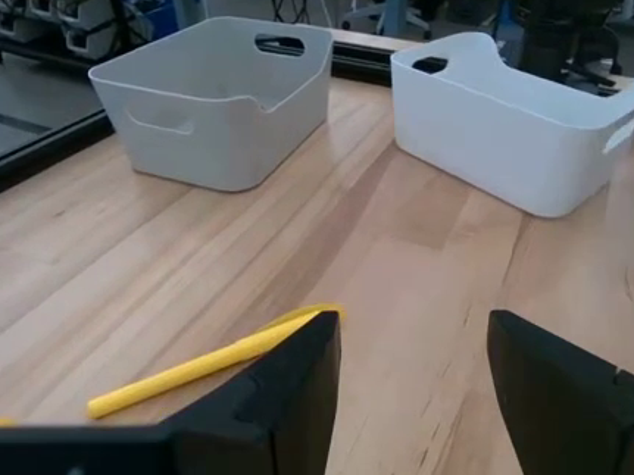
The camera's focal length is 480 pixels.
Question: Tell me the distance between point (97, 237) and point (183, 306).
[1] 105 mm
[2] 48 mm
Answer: [1] 105 mm

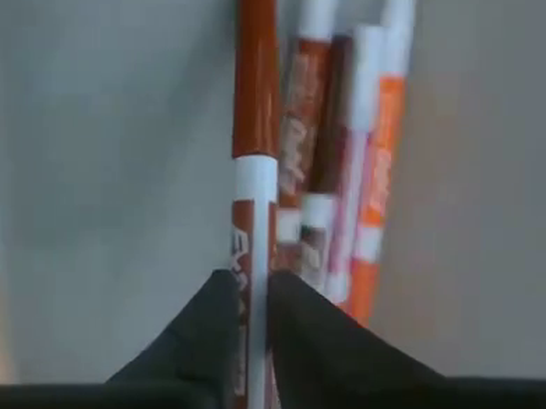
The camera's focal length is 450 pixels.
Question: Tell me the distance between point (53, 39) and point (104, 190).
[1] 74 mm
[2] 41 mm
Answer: [2] 41 mm

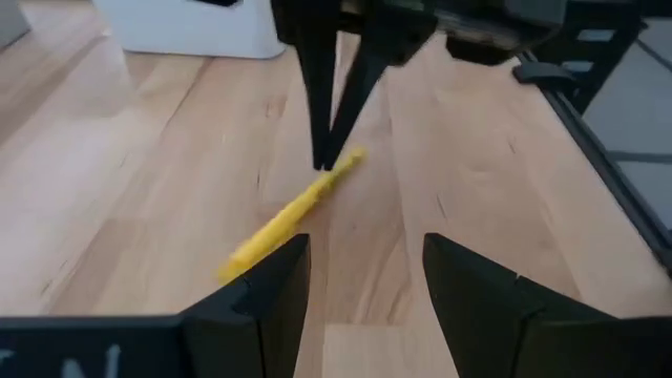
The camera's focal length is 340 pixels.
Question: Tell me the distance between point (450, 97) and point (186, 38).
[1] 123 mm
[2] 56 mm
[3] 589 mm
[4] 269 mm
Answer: [4] 269 mm

